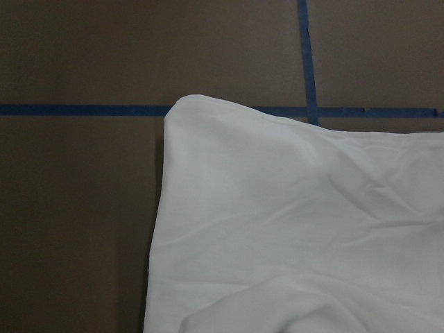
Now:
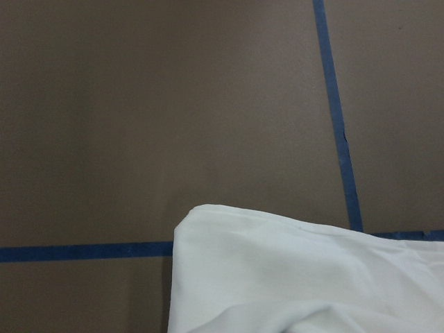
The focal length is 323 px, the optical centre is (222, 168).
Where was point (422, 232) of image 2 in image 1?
[363, 109]
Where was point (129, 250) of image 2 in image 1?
[129, 111]
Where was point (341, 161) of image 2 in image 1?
[303, 51]
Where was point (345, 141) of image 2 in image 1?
[308, 36]
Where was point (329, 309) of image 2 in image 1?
[283, 153]
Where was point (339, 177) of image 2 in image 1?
[301, 63]
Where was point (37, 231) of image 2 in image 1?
[55, 93]
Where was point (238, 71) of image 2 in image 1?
out of view
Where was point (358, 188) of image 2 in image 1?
[315, 73]
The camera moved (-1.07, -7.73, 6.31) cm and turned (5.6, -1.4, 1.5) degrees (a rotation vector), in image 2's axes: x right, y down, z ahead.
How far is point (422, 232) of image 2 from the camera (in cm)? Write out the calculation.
In image 1: (363, 109)
Lens distortion: small
Without the rotation = (363, 109) rotated by (-5.6, 1.4, -1.5) degrees = (369, 137)
Shift in y = 137 − 232 = -95 px
Pixels from centre = 137 − 168 = -31 px
Depth = (focal length × move down − pixels from centre × move ahead) / shift = (323 × (-7.73) − (-31) × 6.31) / (-95) = (-2496.79 − (-195.61)) / (-95) = -2301.18 / (-95) = 24.2 cm
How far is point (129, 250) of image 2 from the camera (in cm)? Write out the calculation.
In image 1: (129, 111)
Lens distortion: small
Without the rotation = (129, 111) rotated by (-5.6, 1.4, -1.5) degrees = (138, 146)
Shift in y = 146 − 250 = -104 px
Pixels from centre = 146 − 168 = -22 px
Depth = (focal length × move down − pixels from centre × move ahead) / shift = (323 × (-7.73) − (-22) × 6.31) / (-104) = (-2496.79 − (-138.82)) / (-104) = -2357.97 / (-104) = 22.7 cm
